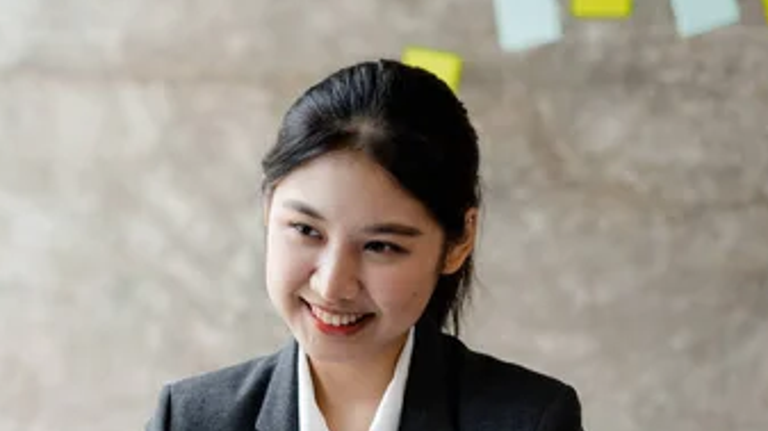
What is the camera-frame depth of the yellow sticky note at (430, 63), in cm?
397.7
